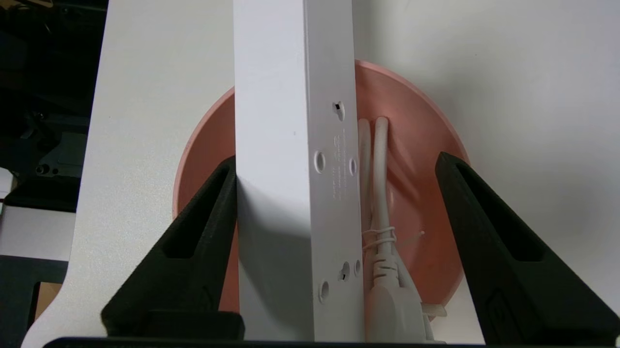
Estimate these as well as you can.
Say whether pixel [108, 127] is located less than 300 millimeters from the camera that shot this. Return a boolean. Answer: true
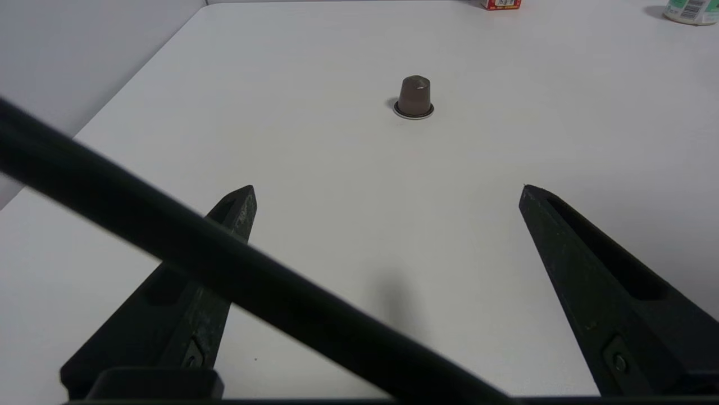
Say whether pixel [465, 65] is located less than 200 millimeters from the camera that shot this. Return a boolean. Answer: false
